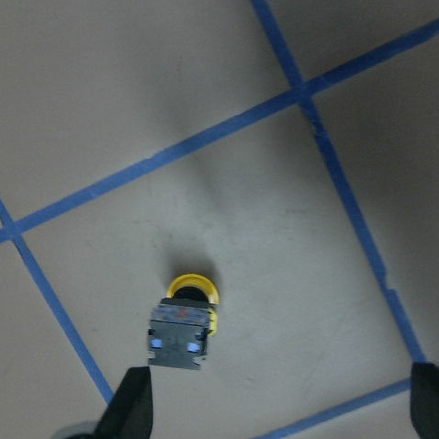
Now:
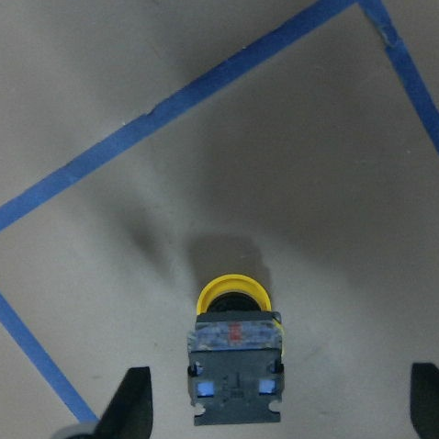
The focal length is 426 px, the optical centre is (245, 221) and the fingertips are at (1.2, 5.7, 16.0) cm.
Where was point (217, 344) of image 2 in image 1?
[167, 318]
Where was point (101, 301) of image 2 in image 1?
[104, 279]
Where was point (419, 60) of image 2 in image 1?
[337, 147]
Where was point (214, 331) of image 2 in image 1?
[168, 310]
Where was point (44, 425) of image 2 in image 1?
[55, 357]
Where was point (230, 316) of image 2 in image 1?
[182, 302]
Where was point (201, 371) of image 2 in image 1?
[155, 332]
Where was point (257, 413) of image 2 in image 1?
[186, 363]
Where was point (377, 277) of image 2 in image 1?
[295, 291]
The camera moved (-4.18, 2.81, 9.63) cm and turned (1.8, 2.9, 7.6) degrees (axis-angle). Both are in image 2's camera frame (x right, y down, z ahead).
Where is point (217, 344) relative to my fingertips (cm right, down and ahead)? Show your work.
Same point in image 1: (167, 318)
Lens distortion: small
Corrected for the turn = (167, 318) rotated by (-1.8, -2.9, -7.6) degrees = (159, 344)
Shift in x = 159 − 217 = -58 px
Pixels from centre = 159 − 245 = -86 px
Depth = (focal length × move right − pixels from centre × move ahead) / shift = (426 × (-4.18) − (-86) × 9.63) / (-58) = (-1780.68 − (-828.18)) / (-58) = -952.5 / (-58) = 16.4 cm
Right of the camera = (x − centre x) × depth / focal length = (217 − 245) × 16.4 / 426 = -1.1 cm
Down from the camera = (y − centre y) × depth / focal length = (344 − 221) × 16.4 / 426 = 4.7 cm
Offset = (right, down, depth) − fingertips = (-1.1, 4.7, 16.4) − (1.2, 5.7, 16.0) = (-2.3, -1.0, 0.4) cm
Between the fingers? maybe
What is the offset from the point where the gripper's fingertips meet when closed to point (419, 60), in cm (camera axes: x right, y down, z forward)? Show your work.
Same point in image 1: (337, 147)
Lens distortion: small
Corrected for the turn = (337, 147) rotated by (-1.8, -2.9, -7.6) degrees = (305, 151)
Shift in x = 305 − 419 = -114 px
Pixels from centre = 305 − 245 = 60 px
Depth = (focal length × move right − pixels from centre × move ahead) / shift = (426 × (-4.18) − 60 × 9.63) / (-114) = (-1780.68 − 577.8) / (-114) = -2358.48 / (-114) = 20.7 cm
Right of the camera = (x − centre x) × depth / focal length = (419 − 245) × 20.7 / 426 = 8.5 cm
Down from the camera = (y − centre y) × depth / focal length = (60 − 221) × 20.7 / 426 = -7.8 cm
Offset = (right, down, depth) − fingertips = (8.5, -7.8, 20.7) − (1.2, 5.7, 16.0) = (7.3, -13.5, 4.7) cm
Between the fingers? no
